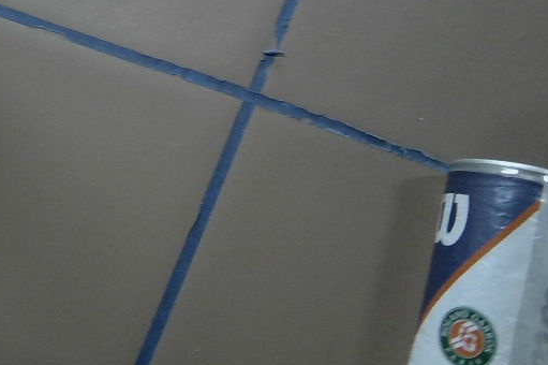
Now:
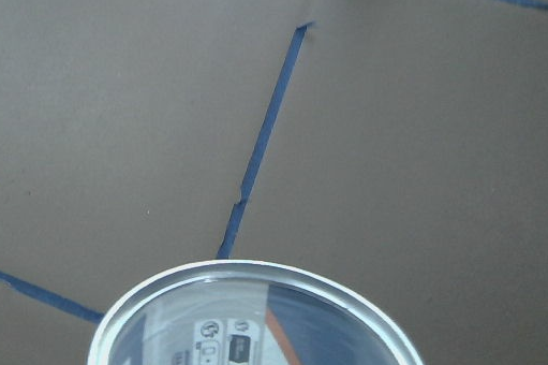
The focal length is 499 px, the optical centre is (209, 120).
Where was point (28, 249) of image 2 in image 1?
[82, 2]
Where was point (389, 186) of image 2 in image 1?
out of view
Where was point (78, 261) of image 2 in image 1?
[135, 12]
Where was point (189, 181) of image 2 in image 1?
out of view
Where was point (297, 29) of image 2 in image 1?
out of view
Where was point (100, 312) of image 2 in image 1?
[159, 60]
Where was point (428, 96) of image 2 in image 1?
out of view
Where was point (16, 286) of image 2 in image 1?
[71, 37]
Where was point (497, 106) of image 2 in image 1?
out of view
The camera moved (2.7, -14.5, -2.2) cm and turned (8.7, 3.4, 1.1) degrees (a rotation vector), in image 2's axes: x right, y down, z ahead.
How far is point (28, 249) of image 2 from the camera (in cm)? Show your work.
In image 1: (82, 2)
Lens distortion: small
Without the rotation = (82, 2) rotated by (-8.7, -3.4, -1.1) degrees = (52, 81)
Shift in y = 81 − 249 = -168 px
Pixels from centre = 81 − 120 = -39 px
Depth = (focal length × move down − pixels from centre × move ahead) ÷ shift = (499 × (-14.5) − (-39) × (-2.2)) ÷ (-168) = (-7235.5 − 85.8) ÷ (-168) = -7321.3 ÷ (-168) = 43.6 cm
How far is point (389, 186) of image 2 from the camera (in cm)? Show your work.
In image 1: out of view, so can't triangulate
Depth ≈ 42.4 cm
